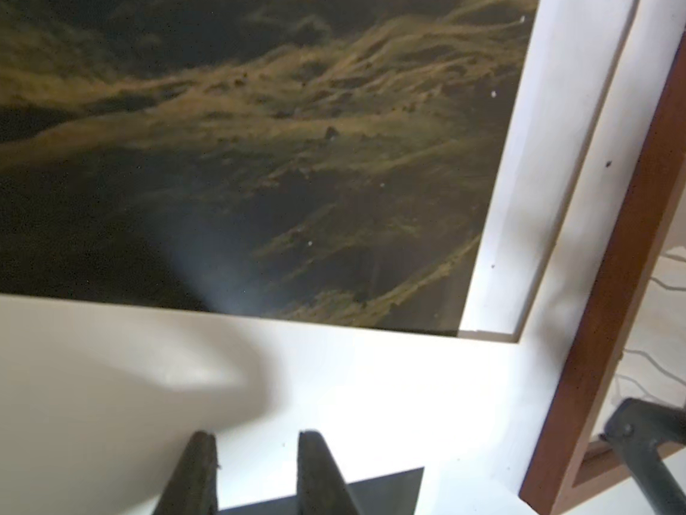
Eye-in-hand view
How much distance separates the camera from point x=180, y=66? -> 6.7 cm.
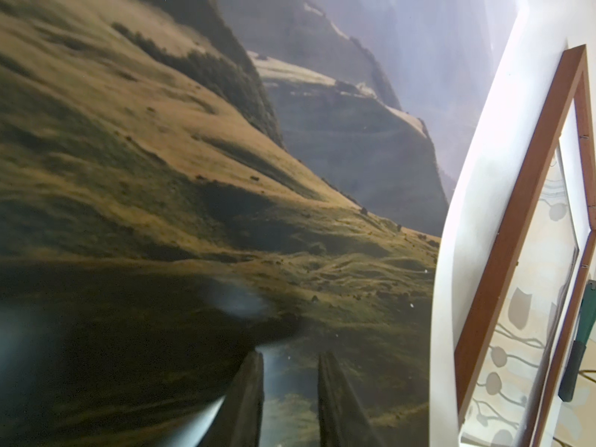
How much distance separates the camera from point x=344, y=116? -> 10.3 cm.
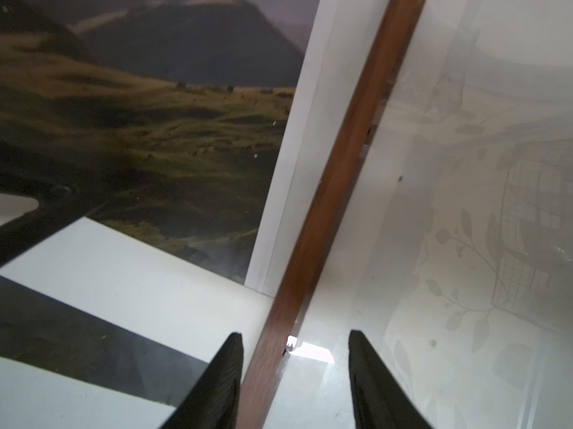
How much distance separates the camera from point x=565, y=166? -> 14.3 cm.
